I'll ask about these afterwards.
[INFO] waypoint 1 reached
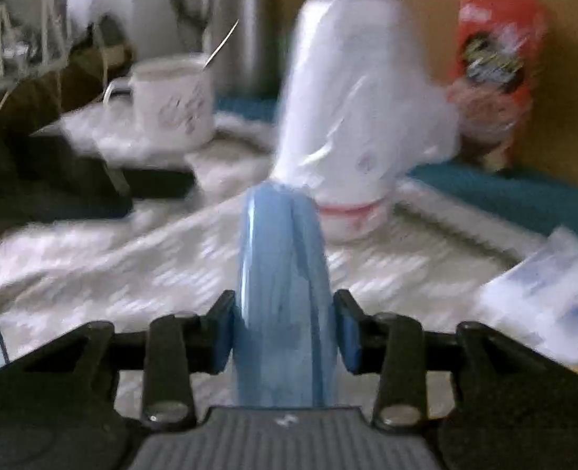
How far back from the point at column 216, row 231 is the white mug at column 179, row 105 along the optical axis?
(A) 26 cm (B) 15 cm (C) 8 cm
(C)
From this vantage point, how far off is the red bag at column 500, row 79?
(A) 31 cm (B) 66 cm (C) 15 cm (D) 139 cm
(A)
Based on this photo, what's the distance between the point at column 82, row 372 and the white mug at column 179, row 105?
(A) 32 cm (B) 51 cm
(A)
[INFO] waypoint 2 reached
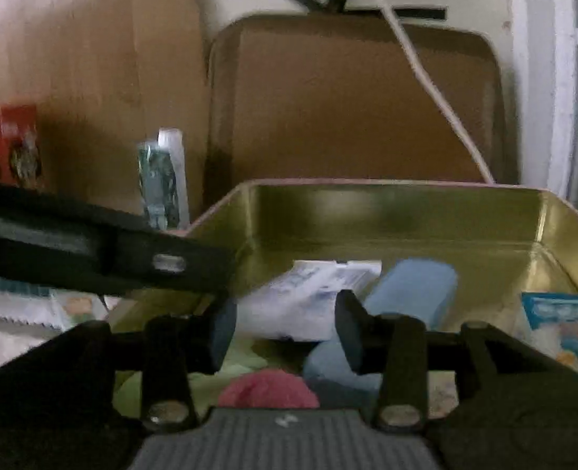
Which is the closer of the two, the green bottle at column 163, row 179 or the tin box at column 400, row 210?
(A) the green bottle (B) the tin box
(B)
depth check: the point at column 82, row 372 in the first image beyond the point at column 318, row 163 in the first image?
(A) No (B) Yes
(A)
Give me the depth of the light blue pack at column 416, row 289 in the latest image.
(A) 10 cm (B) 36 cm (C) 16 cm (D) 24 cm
(D)
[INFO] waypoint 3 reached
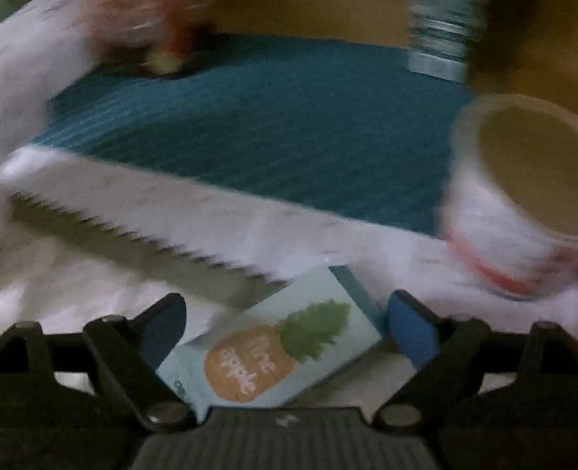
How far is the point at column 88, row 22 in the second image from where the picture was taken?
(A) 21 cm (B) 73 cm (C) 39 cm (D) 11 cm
(C)
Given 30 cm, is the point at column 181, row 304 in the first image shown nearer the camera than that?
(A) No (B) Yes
(B)
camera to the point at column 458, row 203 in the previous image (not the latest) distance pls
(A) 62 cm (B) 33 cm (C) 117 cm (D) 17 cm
(B)
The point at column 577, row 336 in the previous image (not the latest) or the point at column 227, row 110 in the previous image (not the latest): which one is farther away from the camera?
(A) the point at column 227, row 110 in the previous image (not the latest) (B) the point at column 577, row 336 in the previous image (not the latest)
(A)
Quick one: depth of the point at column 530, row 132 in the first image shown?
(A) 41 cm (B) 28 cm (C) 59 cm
(A)
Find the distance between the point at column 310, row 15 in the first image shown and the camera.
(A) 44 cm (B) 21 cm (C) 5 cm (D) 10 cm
(B)
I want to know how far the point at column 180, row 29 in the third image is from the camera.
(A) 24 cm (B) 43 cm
(A)
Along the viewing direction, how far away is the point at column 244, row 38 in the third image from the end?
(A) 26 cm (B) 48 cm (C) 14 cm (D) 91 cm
(B)
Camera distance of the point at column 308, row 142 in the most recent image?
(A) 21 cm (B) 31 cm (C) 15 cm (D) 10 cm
(A)
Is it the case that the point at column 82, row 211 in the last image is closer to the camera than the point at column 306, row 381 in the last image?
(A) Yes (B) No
(B)
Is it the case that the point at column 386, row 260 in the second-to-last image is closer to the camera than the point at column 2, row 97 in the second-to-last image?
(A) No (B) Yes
(B)
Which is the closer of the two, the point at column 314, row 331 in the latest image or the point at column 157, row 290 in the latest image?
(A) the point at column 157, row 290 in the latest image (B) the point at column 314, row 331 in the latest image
(B)
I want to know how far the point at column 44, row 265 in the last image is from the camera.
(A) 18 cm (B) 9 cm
(A)
